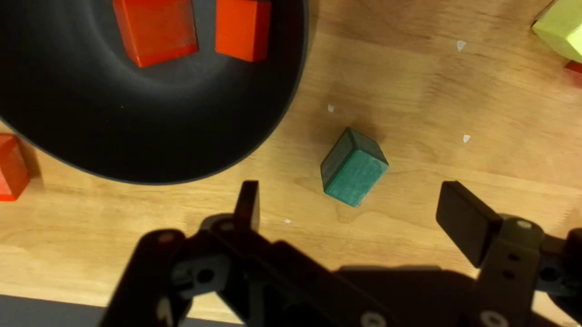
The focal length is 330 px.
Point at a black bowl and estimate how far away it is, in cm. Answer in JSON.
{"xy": [127, 143], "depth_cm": 20.9}
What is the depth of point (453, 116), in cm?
24.1
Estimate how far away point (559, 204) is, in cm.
27.8
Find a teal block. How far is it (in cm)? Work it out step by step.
Position in the image: (357, 177)
Edges: (332, 197), (372, 140)
Span in the image = √((372 − 332)² + (197 − 140)²) = 70 px
Physical span ≈ 5.0 cm
Distance = focal length × physical span / span in the image = 330 × 5.0 / 70 = 23.6 cm
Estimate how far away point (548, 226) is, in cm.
29.0
